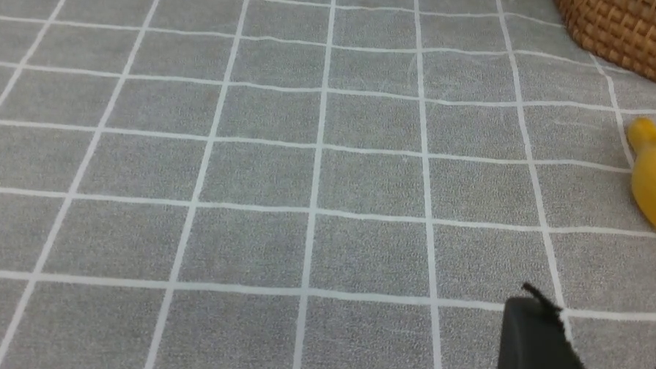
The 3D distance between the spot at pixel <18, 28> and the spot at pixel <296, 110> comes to 15.0 centimetres.
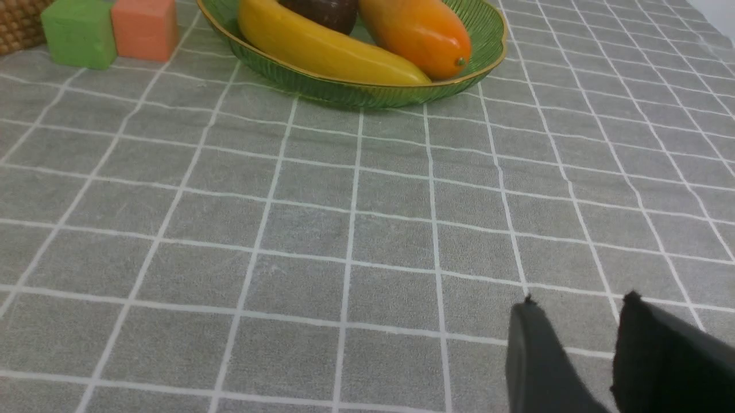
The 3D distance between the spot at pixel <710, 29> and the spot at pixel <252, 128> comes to 57.6 centimetres.
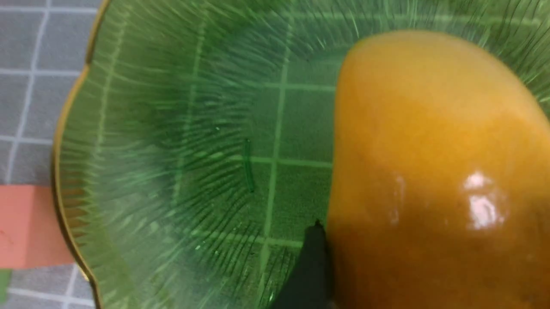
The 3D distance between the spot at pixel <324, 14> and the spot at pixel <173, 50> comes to 7.7 centimetres.
